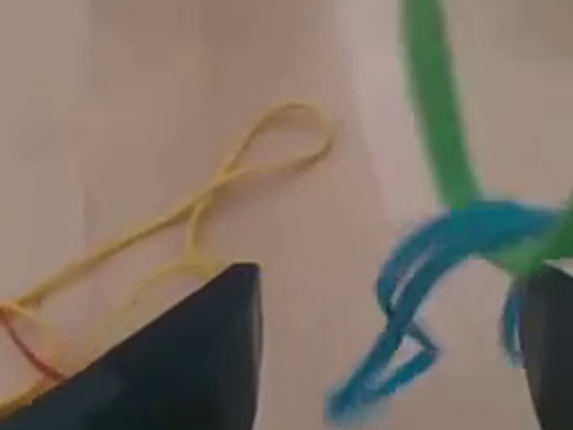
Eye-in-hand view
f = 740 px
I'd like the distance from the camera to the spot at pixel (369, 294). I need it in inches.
~8.2 inches.

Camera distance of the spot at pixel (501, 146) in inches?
~9.0 inches.

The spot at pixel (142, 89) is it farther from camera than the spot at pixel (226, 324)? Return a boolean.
True

